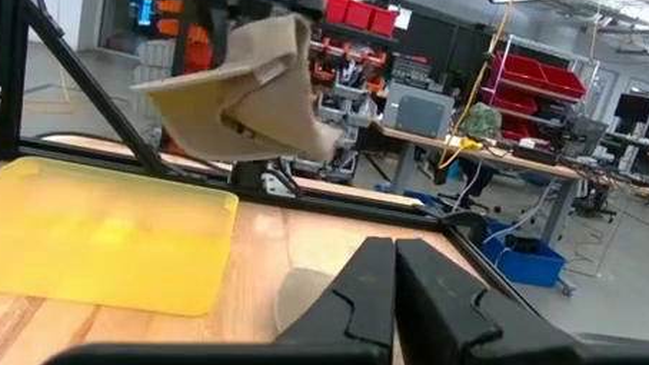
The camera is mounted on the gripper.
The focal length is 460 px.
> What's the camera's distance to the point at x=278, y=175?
about 77.5 cm
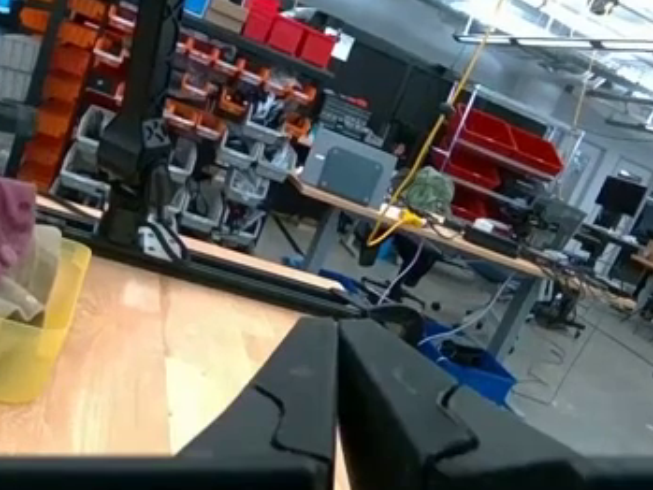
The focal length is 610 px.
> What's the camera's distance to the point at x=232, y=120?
about 211.9 cm
